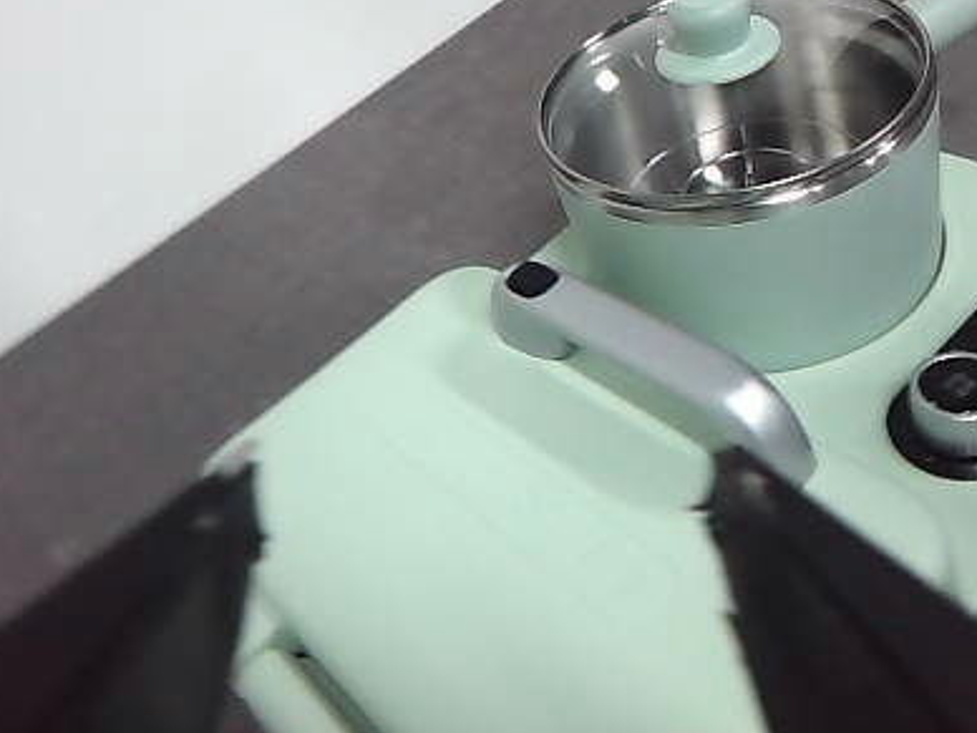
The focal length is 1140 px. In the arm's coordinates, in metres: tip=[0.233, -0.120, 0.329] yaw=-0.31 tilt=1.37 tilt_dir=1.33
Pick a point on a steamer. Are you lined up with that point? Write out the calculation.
Steamer: pixel (769, 278)
Where the gripper would land, going straight down: below the picture
Offset right in the picture ≈ 0.048 m
Offset up in the picture ≈ 0.255 m
Picture right, in the arm's axes = (cos(yaw), sin(yaw)) = (cos(-0.31), sin(-0.31)) = (0.952, -0.305)
Picture up, in the arm's axes = (-sin(yaw), cos(yaw)) = (0.305, 0.952)
Move = offset right · picture right + offset up · picture up = 0.048 · (0.952, -0.305) + 0.255 · (0.305, 0.952) = (0.123, 0.228) m
Goal = tip + move = (0.233, -0.120) + (0.123, 0.228) = (0.356, 0.108) m
Distance to move = √(0.123² + 0.228²) = 0.259 m
Lined up (within 0.02 m)? 0.259 ≥ 0.02, so no
